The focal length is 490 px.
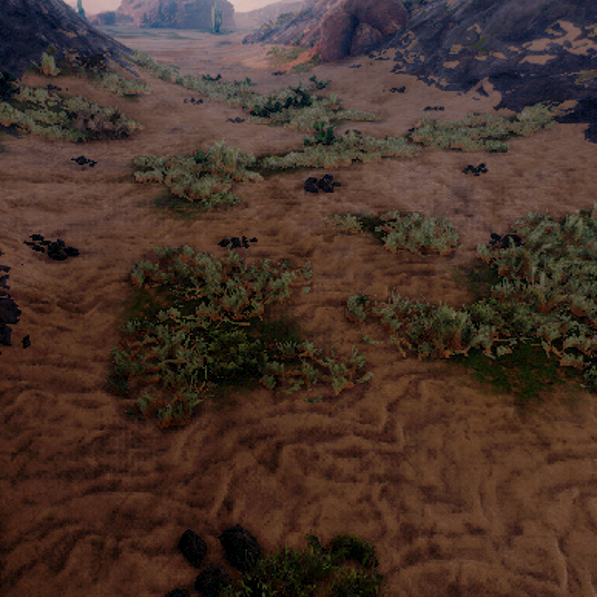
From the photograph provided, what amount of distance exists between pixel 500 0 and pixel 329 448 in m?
20.5

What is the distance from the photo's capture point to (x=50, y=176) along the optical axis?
26.6 ft

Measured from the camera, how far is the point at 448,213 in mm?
7823

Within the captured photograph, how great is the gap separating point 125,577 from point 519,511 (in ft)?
7.84

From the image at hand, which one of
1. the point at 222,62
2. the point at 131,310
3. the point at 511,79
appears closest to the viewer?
the point at 131,310

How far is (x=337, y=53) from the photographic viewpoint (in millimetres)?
21719

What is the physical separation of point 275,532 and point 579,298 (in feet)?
13.8

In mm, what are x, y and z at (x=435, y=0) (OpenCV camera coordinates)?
(5656, -12467, 22248)

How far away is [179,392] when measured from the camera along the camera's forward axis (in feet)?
12.3

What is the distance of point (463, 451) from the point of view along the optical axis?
3.49 m

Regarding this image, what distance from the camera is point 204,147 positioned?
10893 mm

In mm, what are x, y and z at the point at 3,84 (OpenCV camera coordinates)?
(-6510, -4682, 10734)

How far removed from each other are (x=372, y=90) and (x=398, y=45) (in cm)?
425

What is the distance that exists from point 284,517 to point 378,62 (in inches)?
794

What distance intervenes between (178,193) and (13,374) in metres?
4.93

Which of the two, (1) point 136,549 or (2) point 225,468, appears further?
(2) point 225,468

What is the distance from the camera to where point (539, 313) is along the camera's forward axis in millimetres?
5105

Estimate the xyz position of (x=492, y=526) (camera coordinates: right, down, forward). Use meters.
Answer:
(1.16, 1.39, 2.99)

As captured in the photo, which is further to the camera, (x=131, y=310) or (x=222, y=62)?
(x=222, y=62)

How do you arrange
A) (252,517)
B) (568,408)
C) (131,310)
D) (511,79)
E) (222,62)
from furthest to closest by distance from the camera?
(222,62)
(511,79)
(131,310)
(568,408)
(252,517)

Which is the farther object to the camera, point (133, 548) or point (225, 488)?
point (225, 488)

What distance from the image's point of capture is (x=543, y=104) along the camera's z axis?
13330 mm

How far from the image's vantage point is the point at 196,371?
3.88 m
